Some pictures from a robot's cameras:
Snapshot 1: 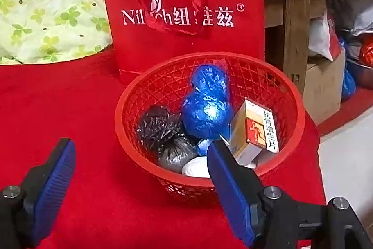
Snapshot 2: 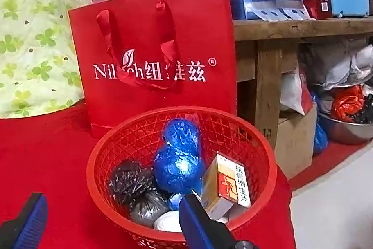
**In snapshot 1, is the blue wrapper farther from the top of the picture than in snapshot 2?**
No.

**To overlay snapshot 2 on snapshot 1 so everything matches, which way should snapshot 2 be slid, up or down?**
Up.

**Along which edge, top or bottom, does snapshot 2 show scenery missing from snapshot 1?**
Top.

